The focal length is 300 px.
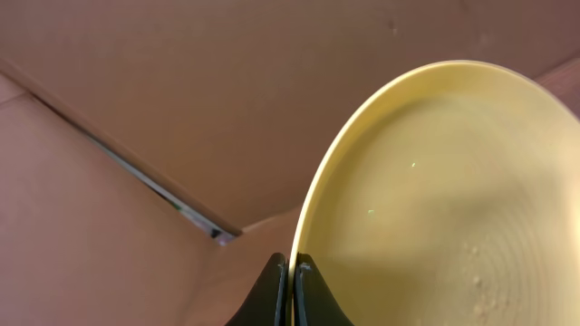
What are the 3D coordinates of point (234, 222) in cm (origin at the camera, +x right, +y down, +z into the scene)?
(-17.9, 18.4, 92.7)

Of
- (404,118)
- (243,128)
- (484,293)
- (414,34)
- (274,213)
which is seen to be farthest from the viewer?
(274,213)

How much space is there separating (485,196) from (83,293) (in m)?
0.803

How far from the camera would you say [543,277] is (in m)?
0.142

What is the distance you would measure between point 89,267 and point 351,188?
786 millimetres

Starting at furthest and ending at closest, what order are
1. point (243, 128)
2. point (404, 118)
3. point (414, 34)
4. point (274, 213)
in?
1. point (274, 213)
2. point (243, 128)
3. point (414, 34)
4. point (404, 118)

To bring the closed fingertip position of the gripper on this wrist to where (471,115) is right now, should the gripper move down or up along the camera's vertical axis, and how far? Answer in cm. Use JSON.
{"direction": "up", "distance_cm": 5.4}

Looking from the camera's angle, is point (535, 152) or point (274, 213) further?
point (274, 213)

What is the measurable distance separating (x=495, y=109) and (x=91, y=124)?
0.879 m

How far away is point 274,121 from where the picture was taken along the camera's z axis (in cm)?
63.5

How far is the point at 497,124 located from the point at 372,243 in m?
0.076

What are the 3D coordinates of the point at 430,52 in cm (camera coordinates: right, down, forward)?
(23.6, -18.8, 49.6)

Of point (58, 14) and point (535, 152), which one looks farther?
point (58, 14)

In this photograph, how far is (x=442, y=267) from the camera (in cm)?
12.6

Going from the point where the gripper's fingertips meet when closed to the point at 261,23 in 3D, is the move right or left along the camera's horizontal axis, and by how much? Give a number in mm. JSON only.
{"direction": "left", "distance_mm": 50}

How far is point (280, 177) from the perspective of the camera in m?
0.746

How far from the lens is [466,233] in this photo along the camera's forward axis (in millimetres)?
128

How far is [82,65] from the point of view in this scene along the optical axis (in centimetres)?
63.5

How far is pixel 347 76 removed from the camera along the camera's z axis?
0.541 m

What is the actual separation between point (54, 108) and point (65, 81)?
0.113 m

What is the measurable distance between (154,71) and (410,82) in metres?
0.621

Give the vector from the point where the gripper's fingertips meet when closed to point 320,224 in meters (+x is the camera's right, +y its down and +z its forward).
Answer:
(0.011, -0.012, 0.009)

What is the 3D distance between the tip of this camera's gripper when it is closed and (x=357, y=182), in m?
0.039

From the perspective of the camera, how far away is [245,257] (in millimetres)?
769

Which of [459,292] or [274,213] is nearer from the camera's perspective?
[459,292]

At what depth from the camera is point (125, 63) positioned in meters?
0.608

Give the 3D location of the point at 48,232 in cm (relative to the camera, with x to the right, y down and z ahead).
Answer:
(-53.7, 15.2, 64.5)
